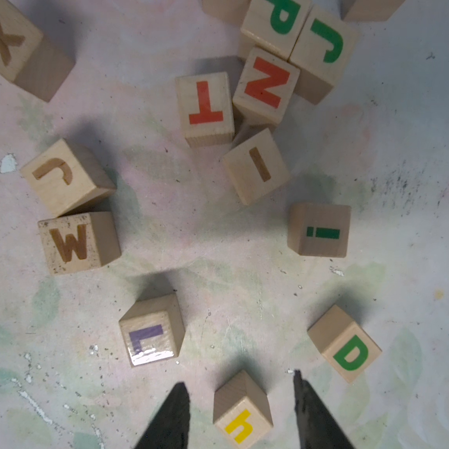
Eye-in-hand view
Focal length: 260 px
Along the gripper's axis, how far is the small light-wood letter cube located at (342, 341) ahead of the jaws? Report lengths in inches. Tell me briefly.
About 2.4 inches along the axis.
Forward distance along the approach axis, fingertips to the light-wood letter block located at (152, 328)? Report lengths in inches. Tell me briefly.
Approximately 2.2 inches.
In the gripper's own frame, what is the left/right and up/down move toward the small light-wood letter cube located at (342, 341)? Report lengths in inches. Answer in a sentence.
The in-plane displacement from the gripper axis to the small light-wood letter cube located at (342, 341) amounts to 2.7 inches right and 1.6 inches down.
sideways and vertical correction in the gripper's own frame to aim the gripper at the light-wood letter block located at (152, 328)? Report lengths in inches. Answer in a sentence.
The sideways and vertical offset from the gripper's axis to the light-wood letter block located at (152, 328) is 2.0 inches left and 1.1 inches down.
